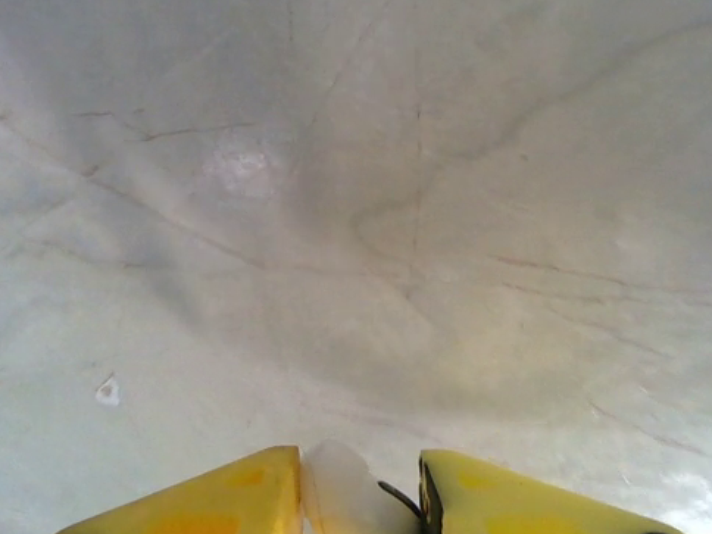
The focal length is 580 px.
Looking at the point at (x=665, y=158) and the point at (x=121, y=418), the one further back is the point at (x=121, y=418).
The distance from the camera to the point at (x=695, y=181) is 6.9 centimeters.
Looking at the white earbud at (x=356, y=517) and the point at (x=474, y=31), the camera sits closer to the point at (x=474, y=31).
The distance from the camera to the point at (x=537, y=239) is 7.8 centimeters.
